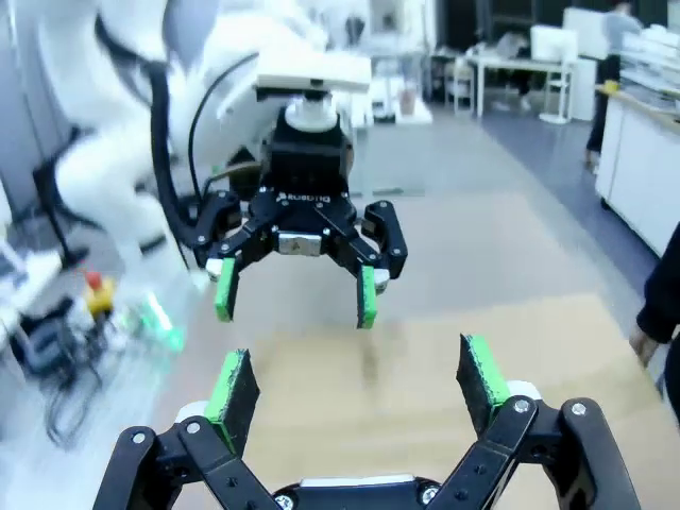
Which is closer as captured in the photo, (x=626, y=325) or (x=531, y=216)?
(x=531, y=216)

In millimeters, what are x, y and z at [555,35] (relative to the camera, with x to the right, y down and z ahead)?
(2510, -2663, 3469)

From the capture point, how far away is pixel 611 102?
196.8 centimetres

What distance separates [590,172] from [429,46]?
2.915 metres

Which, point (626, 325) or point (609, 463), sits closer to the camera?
point (609, 463)

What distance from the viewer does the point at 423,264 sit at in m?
0.594

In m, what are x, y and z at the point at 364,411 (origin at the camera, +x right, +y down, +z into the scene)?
(0.018, 0.111, 0.276)

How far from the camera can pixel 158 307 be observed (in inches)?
26.23

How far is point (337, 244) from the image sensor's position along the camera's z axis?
275mm

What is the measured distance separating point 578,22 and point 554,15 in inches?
14.43

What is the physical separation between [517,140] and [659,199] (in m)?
1.874

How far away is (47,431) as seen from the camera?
0.508 m

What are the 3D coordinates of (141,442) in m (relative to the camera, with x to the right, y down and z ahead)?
(-0.054, 0.049, 0.088)

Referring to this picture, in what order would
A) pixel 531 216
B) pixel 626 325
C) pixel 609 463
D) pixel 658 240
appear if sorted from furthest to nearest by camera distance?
pixel 658 240 → pixel 626 325 → pixel 531 216 → pixel 609 463

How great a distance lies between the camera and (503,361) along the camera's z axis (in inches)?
11.66

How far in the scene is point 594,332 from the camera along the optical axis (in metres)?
0.301

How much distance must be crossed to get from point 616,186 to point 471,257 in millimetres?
2335

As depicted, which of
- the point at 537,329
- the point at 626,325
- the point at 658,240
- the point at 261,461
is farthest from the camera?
the point at 658,240

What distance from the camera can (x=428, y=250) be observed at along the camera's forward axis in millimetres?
624

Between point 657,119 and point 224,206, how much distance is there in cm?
240.0

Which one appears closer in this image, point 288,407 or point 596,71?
point 288,407

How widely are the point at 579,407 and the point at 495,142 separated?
373.9 cm

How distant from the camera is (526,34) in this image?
13.890ft
